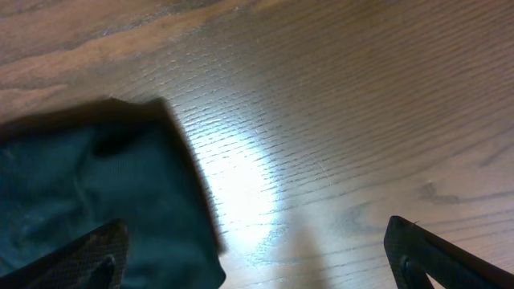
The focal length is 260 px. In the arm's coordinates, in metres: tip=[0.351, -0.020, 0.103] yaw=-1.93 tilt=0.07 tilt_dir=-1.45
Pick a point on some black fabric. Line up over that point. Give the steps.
Black fabric: at (90, 175)
Spot straight below the gripper: (245, 131)
Offset right in the picture ≈ -0.118 m
Offset up in the picture ≈ -0.029 m
Picture right, in the arm's axes = (cos(yaw), sin(yaw)) = (cos(-1.93), sin(-1.93)) = (-0.352, -0.936)
Picture up, in the arm's axes = (-sin(yaw), cos(yaw)) = (0.936, -0.352)
Move = offset right × picture right + offset up × picture up = -0.118 × (-0.352, -0.936) + (-0.029) × (0.936, -0.352) = (0.014, 0.121) m
Target = tip + move = (0.351, -0.020) + (0.014, 0.121) = (0.365, 0.101) m
Length of the move = √(0.014² + 0.121²) = 0.122 m
Lined up before moving (within 0.02 m)? 0.122 ≥ 0.02, so no
